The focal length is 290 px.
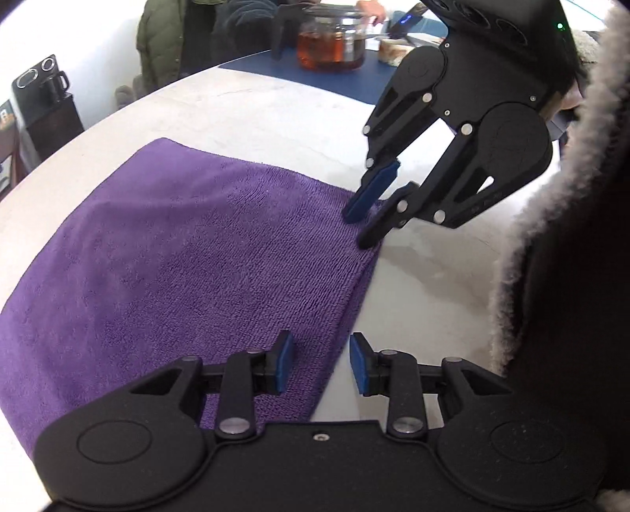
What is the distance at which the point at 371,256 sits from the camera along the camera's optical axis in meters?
0.205

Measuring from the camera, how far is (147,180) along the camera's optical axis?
250mm

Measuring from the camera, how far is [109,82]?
1161mm

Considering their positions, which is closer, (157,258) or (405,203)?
(405,203)

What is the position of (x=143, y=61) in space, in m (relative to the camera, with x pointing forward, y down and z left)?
(0.864, -0.931, 0.791)

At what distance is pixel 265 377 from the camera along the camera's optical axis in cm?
10.0

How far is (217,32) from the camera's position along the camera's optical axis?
28.27 inches

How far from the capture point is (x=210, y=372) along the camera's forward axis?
0.312 feet

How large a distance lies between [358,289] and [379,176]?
0.259ft

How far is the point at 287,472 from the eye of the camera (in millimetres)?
45

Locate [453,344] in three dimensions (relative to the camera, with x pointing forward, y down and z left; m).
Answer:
(0.172, 0.047, -0.085)

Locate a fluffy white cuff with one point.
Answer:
(531, 220)

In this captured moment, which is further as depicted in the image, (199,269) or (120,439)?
(199,269)

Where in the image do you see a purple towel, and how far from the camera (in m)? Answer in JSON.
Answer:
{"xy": [189, 259], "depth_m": 0.195}

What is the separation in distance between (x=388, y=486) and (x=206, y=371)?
76 mm

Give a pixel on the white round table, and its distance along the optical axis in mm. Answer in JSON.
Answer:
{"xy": [275, 106], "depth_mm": 354}

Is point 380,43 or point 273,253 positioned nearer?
point 273,253

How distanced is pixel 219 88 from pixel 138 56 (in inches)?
65.26

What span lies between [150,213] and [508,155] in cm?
26.4

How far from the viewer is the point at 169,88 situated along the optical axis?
42.6 centimetres
